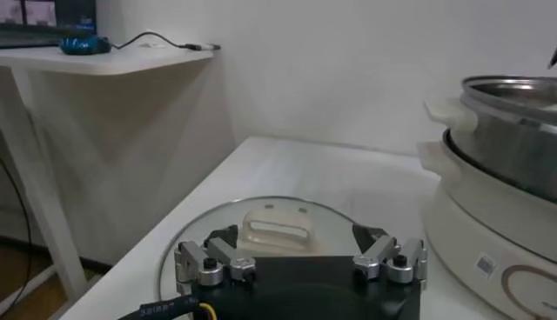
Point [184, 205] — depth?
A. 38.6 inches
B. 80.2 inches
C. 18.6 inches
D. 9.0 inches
C.
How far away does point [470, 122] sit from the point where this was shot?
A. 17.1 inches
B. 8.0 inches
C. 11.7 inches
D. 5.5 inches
C.
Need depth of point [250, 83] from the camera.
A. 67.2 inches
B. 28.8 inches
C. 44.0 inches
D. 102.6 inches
B.
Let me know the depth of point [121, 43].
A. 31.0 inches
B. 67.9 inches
A.
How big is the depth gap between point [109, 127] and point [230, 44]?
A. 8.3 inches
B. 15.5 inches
A.
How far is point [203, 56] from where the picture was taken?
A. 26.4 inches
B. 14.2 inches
A.
